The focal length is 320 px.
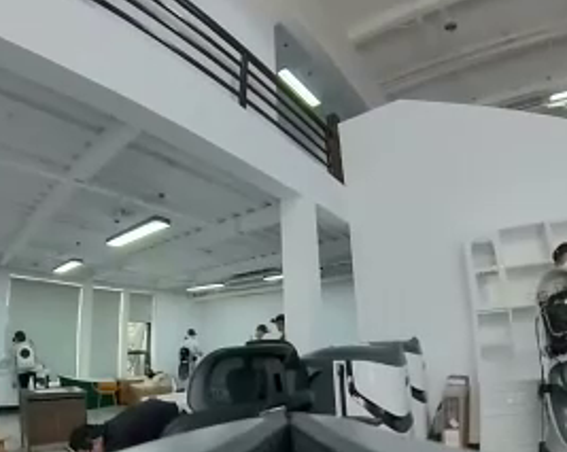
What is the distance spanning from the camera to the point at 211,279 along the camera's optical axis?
502.9 cm

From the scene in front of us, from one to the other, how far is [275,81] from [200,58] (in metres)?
0.987

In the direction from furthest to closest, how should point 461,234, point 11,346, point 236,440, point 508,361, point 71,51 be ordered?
point 11,346 > point 461,234 > point 508,361 > point 71,51 > point 236,440

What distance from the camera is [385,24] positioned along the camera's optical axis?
472.9cm

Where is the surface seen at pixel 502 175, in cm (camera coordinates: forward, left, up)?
(253.7, -193.4, 48.2)

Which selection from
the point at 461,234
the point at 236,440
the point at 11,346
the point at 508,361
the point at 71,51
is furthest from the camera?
the point at 11,346

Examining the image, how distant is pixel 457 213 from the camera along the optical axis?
2.688 meters

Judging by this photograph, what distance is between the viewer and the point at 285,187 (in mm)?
2624

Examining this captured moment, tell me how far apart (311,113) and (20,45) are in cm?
307.0

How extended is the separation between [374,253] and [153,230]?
7.381 feet

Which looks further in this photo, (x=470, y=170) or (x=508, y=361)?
(x=470, y=170)

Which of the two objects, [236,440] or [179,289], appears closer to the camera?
[236,440]

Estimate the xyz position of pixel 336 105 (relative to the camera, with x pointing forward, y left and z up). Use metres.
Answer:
(5.375, -0.912, 2.099)

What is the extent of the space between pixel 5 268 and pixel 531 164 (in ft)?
24.477

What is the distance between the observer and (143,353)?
4826 mm

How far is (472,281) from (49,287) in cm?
605.8

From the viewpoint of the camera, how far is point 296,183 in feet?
8.885

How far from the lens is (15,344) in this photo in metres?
4.125

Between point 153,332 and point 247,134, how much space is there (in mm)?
3958

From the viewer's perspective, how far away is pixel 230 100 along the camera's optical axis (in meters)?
2.182

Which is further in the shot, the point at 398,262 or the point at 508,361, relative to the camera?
the point at 398,262

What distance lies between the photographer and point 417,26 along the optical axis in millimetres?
4740

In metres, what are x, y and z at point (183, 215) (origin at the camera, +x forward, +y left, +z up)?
(3.557, 1.134, 0.130)
